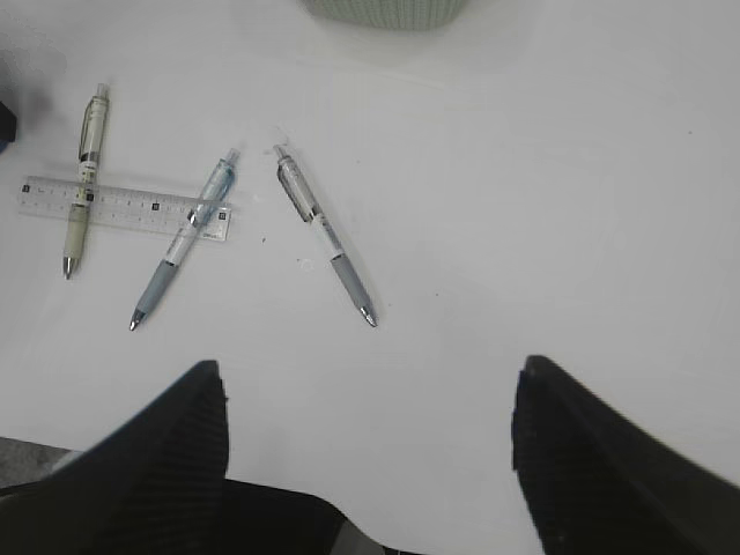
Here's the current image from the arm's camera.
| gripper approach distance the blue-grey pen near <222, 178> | 12.0in. |
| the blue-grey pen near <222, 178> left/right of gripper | Left. |
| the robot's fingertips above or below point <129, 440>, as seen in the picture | Above. |
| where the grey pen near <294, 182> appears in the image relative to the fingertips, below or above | Above. |
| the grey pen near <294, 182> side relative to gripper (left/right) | Left. |
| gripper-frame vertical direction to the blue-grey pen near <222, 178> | Down. |
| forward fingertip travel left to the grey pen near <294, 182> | 11.6in. |
